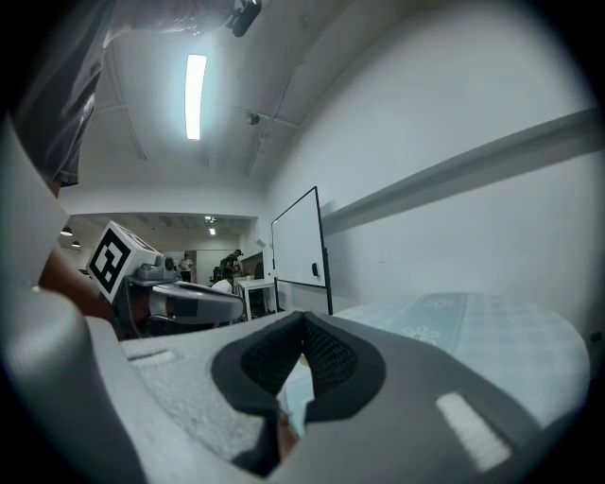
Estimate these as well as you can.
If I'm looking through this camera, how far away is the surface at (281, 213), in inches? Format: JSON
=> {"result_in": 95.3}
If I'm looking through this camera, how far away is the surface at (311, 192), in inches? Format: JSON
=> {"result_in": 52.6}
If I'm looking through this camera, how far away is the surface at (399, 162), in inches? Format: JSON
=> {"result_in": 29.8}
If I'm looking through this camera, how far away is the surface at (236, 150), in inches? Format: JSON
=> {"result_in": 95.0}
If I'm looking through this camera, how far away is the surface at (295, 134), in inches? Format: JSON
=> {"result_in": 78.7}
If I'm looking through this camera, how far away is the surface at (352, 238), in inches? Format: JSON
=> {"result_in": 51.9}
